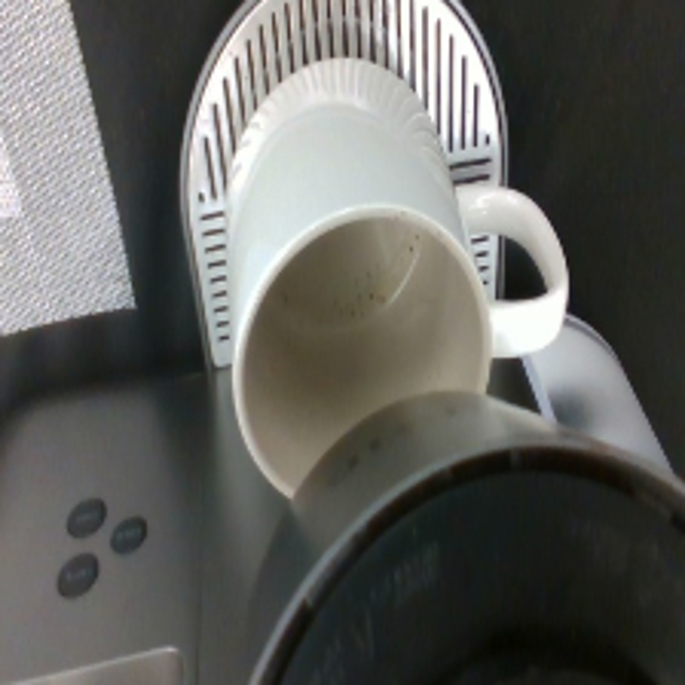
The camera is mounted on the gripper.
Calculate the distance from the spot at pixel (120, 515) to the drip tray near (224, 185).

10.6 cm.

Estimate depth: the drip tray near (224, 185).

33.5 cm.

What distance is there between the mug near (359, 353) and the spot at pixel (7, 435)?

17.2 cm.

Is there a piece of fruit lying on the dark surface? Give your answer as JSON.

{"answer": false}

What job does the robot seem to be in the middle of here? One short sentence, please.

It seems to be placing a mug at a coffee machine or taking it away.

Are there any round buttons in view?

Yes, three dark ones.

